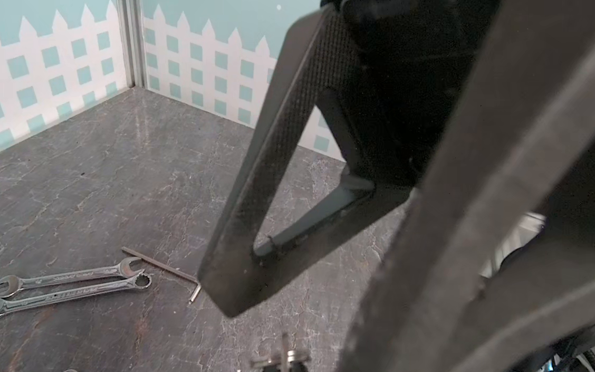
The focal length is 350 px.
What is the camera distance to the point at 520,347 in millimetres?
64

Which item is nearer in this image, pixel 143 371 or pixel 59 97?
pixel 143 371

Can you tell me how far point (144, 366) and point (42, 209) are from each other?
26.7 cm

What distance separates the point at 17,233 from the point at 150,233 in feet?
0.519

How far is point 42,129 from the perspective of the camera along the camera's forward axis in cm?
62.0

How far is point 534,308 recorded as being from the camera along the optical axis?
0.065 m

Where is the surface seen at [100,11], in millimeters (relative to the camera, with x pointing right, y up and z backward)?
(-388, 319, -674)

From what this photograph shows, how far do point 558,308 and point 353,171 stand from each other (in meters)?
0.069

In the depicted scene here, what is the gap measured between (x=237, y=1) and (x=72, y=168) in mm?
394

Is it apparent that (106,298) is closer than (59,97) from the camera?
Yes

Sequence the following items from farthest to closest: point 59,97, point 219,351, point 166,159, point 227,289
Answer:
point 59,97 → point 166,159 → point 219,351 → point 227,289

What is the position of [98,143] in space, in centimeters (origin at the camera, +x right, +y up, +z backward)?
(-34.3, 6.9, -59.0)

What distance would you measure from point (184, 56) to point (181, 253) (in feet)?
1.517

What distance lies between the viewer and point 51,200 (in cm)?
47.4

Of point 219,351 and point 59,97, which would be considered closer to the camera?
point 219,351

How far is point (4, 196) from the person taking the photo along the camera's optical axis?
0.465m

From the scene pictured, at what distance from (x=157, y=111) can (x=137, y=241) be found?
33.3 centimetres

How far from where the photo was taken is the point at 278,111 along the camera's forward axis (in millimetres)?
94

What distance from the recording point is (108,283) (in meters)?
0.390

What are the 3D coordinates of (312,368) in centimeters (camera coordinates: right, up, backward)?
(1.4, -17.6, -36.8)

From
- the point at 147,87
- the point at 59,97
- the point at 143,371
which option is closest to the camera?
the point at 143,371

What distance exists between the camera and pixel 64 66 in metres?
0.638

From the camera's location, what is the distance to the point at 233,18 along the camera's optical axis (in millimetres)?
664
